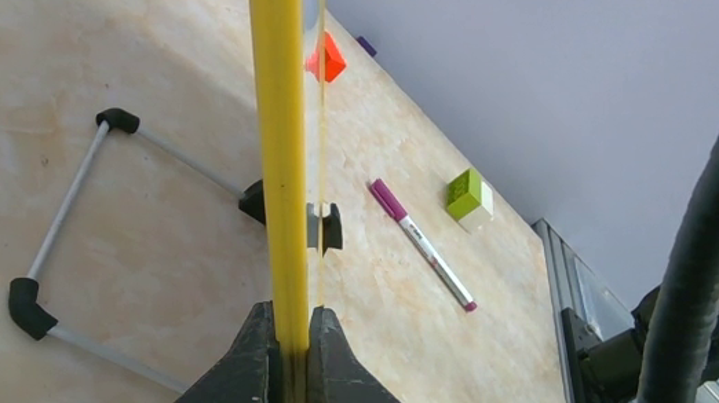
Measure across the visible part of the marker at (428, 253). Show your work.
True size ~ 14.2 cm
Edge pixels: (373, 182), (473, 310)
Size in pixels = sqrt((473 - 373)**2 + (310 - 182)**2) = 162 px
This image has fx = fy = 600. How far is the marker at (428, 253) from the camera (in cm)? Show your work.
Depth = focal length * true size / size in pixels = 600 * 14.2 / 162 = 52.6 cm
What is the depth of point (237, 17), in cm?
54.4
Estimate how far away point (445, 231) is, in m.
0.593
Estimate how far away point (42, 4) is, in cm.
35.5
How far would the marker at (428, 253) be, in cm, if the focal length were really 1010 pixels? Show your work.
Depth = focal length * true size / size in pixels = 1010 * 14.2 / 162 = 88.5 cm
